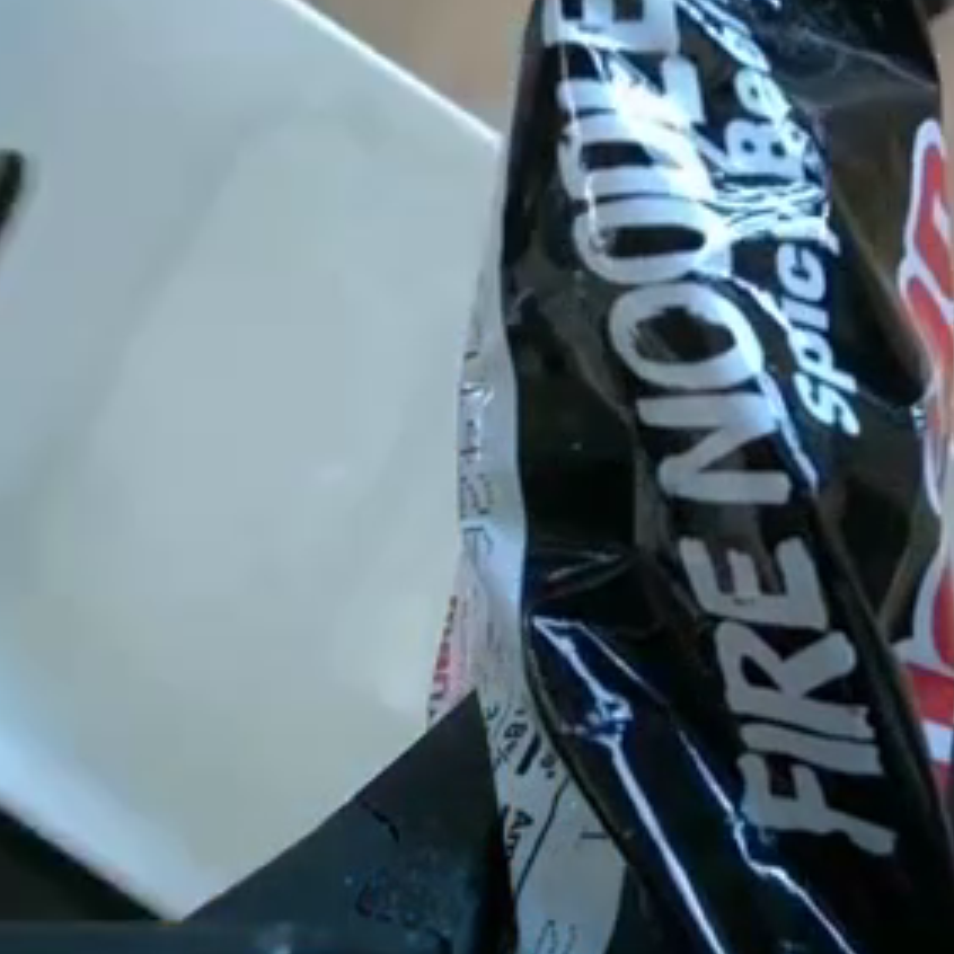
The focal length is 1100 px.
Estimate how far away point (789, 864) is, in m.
0.065
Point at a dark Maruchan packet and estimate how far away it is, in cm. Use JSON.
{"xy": [708, 620], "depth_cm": 6.6}
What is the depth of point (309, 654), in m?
0.234
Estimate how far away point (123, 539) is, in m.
0.236
